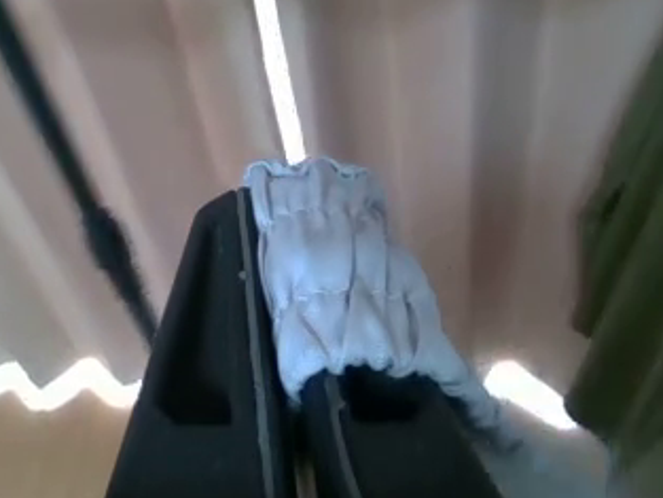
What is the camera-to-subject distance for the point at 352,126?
82.5 cm

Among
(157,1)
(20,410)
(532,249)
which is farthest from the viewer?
(20,410)

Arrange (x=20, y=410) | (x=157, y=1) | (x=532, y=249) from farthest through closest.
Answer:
(x=20, y=410) > (x=532, y=249) > (x=157, y=1)

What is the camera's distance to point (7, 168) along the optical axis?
2.945 feet

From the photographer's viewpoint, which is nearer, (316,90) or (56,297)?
(316,90)

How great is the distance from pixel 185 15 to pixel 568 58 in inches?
15.50

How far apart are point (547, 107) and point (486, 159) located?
0.285 ft

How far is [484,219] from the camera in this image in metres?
0.907

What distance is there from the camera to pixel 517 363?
1.177 m

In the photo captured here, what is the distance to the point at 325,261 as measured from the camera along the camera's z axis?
11.6cm

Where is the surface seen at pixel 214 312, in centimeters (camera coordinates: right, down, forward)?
(-1.8, 1.0, 10.8)

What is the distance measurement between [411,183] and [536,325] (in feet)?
1.125

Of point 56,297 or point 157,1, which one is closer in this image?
point 157,1

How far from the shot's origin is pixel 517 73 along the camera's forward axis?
29.78 inches

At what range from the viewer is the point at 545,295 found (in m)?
1.028

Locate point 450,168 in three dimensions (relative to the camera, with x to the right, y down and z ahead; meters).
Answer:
(0.136, -0.096, 0.851)

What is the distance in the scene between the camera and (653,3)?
696 mm

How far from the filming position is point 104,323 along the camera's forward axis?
1192mm

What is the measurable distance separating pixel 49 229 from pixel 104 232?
51.5cm

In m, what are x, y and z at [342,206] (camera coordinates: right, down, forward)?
(0.002, -0.008, 0.131)

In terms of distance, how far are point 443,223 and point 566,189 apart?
146 mm

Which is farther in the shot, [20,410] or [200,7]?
[20,410]

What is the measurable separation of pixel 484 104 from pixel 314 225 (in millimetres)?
695
